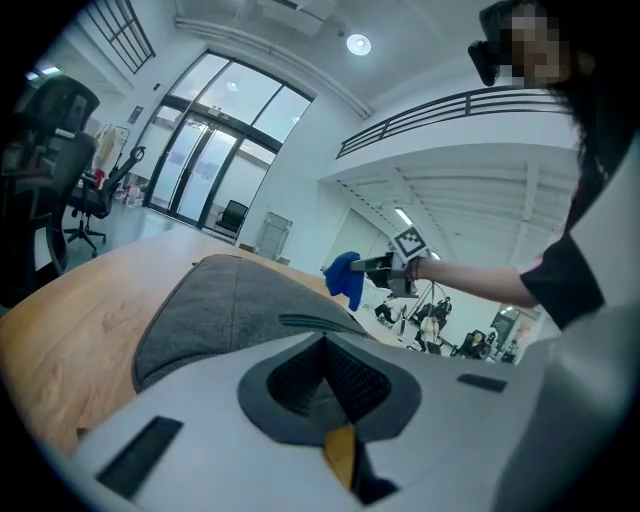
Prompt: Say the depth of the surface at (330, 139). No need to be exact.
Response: about 345 cm

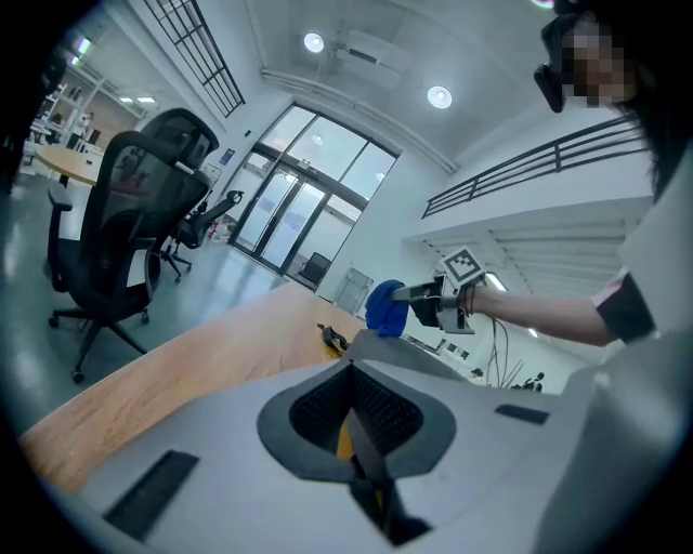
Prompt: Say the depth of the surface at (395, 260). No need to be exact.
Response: about 397 cm

